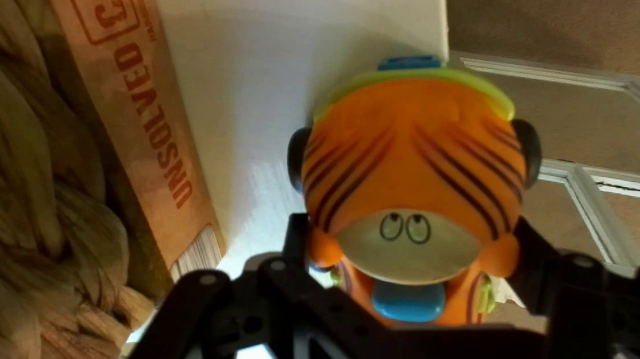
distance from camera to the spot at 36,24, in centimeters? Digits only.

11.9

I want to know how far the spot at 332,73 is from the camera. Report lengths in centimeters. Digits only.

17.5

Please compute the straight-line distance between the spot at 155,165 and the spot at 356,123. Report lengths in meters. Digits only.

0.090

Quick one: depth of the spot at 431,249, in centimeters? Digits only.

13.3

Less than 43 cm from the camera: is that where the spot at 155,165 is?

yes

